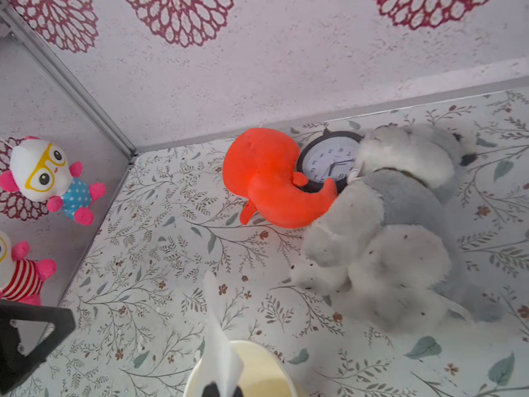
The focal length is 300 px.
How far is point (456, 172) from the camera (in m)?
0.32
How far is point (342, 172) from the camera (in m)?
0.43
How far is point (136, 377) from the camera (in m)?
0.46
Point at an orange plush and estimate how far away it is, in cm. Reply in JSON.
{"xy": [259, 163], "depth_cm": 44.0}
